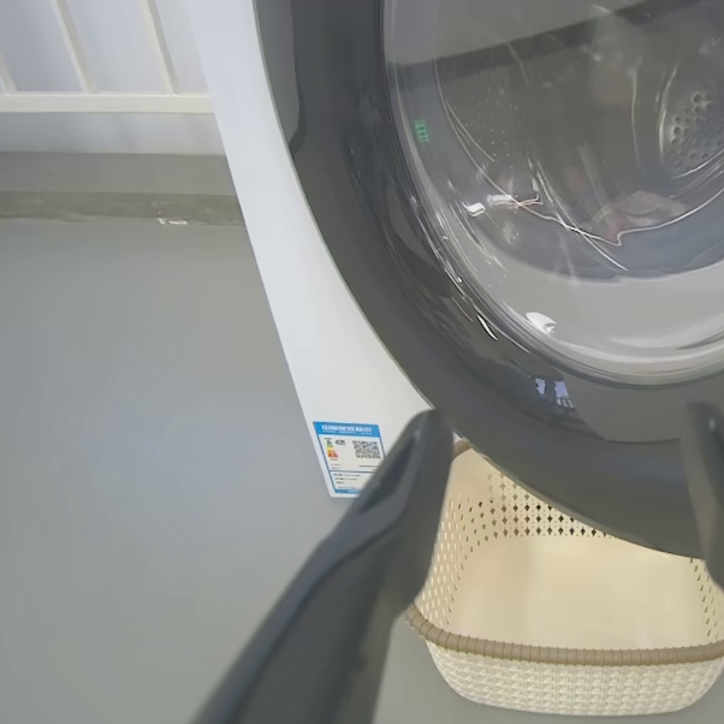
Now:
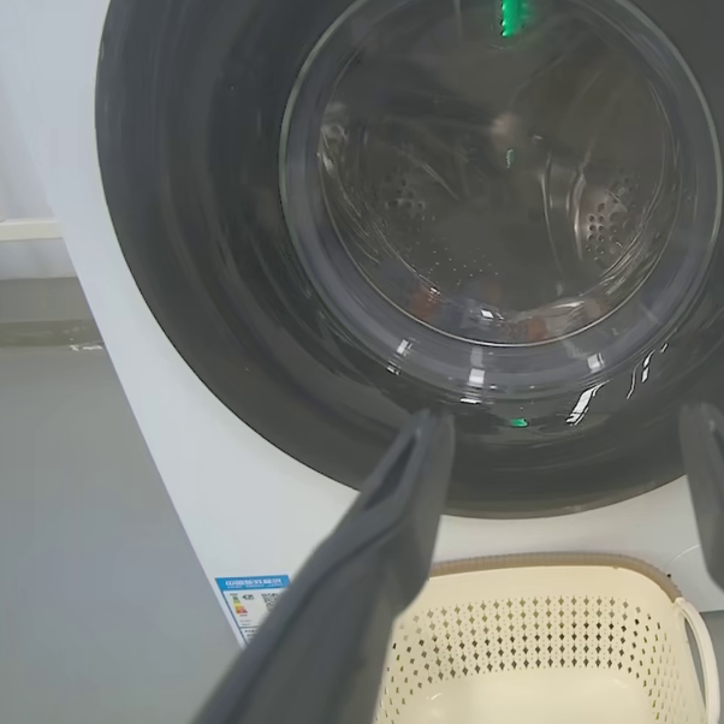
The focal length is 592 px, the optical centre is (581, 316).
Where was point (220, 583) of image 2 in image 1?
[317, 427]
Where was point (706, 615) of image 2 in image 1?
out of view
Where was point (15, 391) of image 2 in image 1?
[110, 255]
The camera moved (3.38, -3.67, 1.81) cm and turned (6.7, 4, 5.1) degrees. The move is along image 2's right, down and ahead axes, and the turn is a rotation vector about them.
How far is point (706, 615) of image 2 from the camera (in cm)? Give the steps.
Match in image 1: out of view, so can't triangulate
Estimated depth ≈ 59.7 cm
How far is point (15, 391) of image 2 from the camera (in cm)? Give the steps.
Match in image 1: (110, 255)
Lens distortion: too large to triangulate
Estimated depth ≈ 90.7 cm
